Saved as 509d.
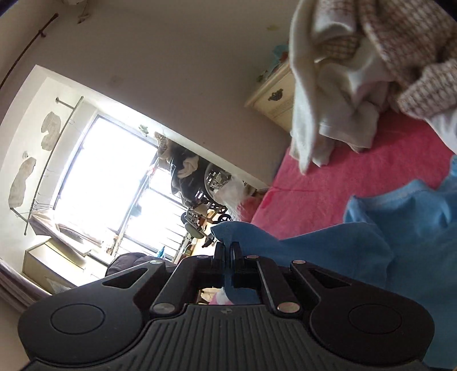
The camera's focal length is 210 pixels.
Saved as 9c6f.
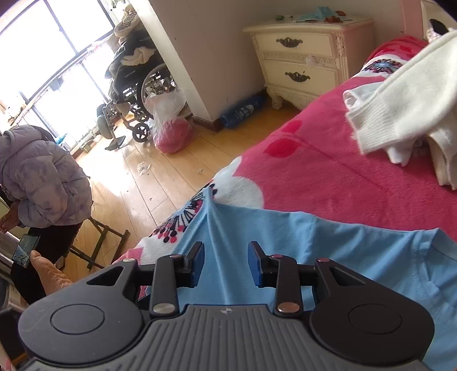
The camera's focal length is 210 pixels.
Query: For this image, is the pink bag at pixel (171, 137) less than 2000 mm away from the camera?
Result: Yes.
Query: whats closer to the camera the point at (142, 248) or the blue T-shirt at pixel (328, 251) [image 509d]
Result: The blue T-shirt at pixel (328, 251).
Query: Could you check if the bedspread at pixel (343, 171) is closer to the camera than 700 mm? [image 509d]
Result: Yes.
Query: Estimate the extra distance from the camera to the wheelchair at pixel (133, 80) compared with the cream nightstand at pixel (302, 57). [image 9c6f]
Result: Approx. 486 mm.
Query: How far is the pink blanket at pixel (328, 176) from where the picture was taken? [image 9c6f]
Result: Approx. 248 mm.
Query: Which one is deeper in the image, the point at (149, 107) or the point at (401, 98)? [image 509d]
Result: The point at (149, 107).
